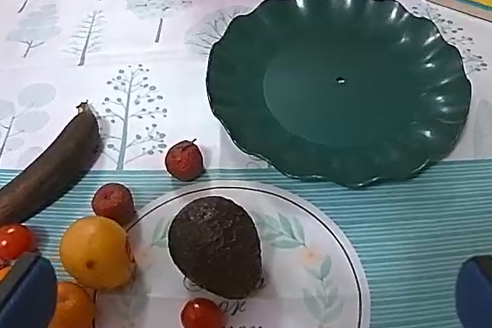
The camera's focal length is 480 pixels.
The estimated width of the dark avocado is 5.9 cm.
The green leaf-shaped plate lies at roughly 42.9 cm from the camera.
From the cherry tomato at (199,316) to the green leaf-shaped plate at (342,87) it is 24.0 cm.
